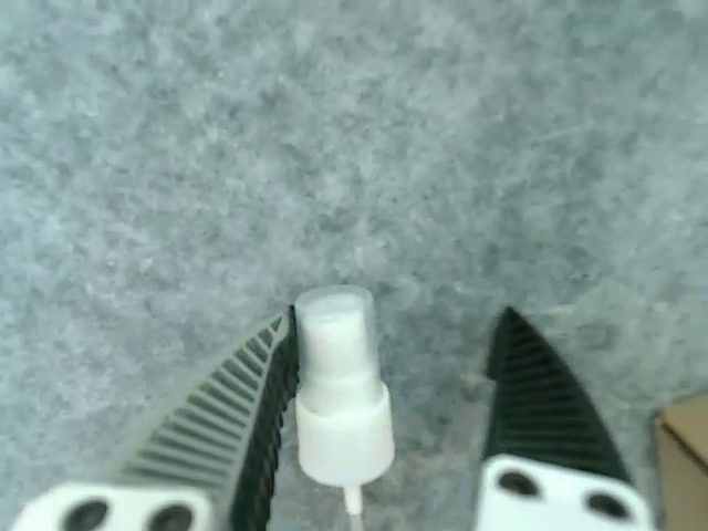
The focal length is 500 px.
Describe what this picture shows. A robot gripper's two fingers are on either side of a white spray or pump top with a clear cap and a thin tube, on a mottled grey surface, with part of a brown object at the right edge.
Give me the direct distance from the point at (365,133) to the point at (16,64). about 78 mm
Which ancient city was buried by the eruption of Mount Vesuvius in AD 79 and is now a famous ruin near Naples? Pompeii
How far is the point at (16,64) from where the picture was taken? about 108 mm
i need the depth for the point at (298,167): about 118 mm
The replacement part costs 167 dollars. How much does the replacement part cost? 167 dollars
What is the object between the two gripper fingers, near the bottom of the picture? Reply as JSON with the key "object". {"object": "white spray or pump bottle top with a clear cap"}
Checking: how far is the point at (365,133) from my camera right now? about 115 mm
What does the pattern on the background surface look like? It has a blotchy, mottled pattern in lighter and darker shades of grey.
